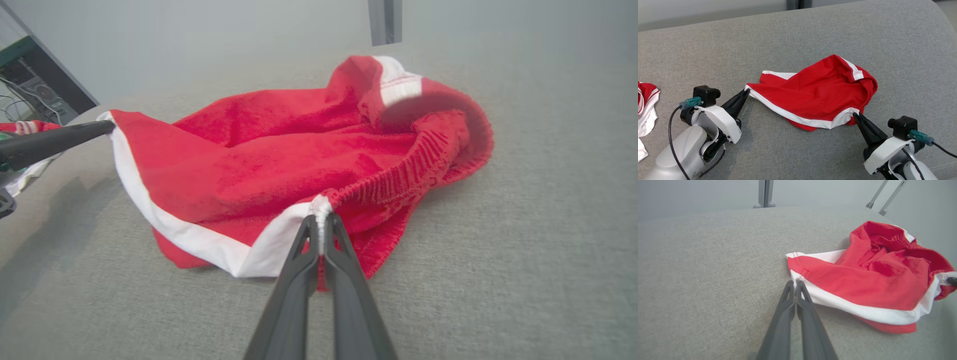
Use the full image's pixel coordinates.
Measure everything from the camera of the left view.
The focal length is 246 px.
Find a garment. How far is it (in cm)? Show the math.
Position in the image: (279, 155)
Opposite edges: (144, 215), (492, 137)
Span in the image = √((492 - 144)² + (215 - 137)²) = 357 px
True span ≈ 22.4 cm
Depth = focal length · true span / span in the image = 246 · 22.4 / 357 = 15.4 cm
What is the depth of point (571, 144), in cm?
15.3
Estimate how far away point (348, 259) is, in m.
0.077
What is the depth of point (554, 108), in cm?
17.5
